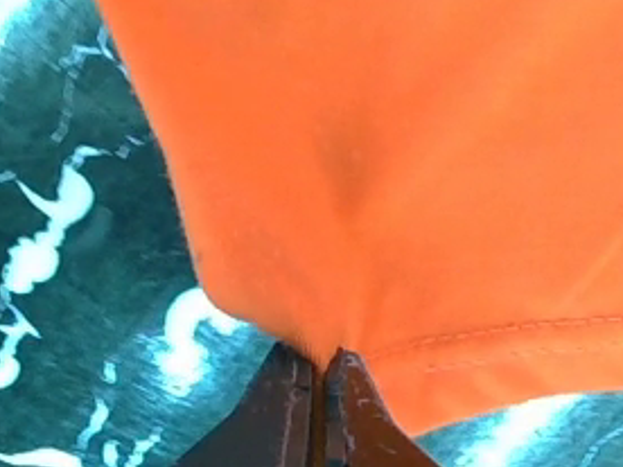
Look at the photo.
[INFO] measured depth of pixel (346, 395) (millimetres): 120
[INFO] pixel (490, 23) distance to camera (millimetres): 160
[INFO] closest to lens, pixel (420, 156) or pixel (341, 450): pixel (341, 450)
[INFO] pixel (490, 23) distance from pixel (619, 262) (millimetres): 54
